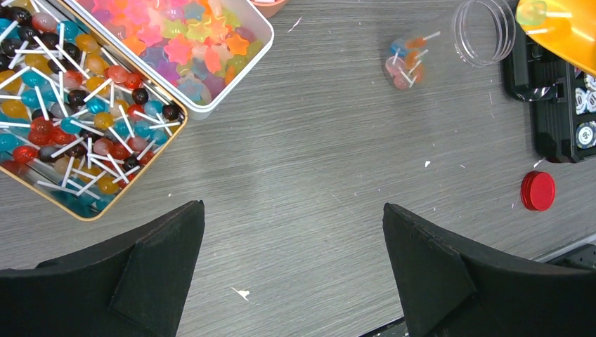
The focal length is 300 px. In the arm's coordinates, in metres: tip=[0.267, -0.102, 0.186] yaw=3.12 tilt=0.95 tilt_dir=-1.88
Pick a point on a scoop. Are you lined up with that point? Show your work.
Scoop: at (563, 31)
Spot straight below the gripper: (232, 191)
Offset right in the image: about 0.243 m
Offset up in the image: about 0.134 m
Image right, in the arm's axes = (cos(yaw), sin(yaw)) = (cos(3.12), sin(3.12)) = (-1.000, 0.022)
Image up, in the arm's axes = (-sin(yaw), cos(yaw)) = (-0.022, -1.000)
Move = offset right * image right + offset up * image up = 0.243 * (-1.000, 0.022) + 0.134 * (-0.022, -1.000) = (-0.246, -0.129) m
New position = tip + move = (0.267, -0.102) + (-0.246, -0.129) = (0.021, -0.231) m
Distance to move = sqrt((-0.246)^2 + (-0.129)^2) = 0.278 m
Lined up (within 0.02 m)? 0.278 >= 0.02, so no
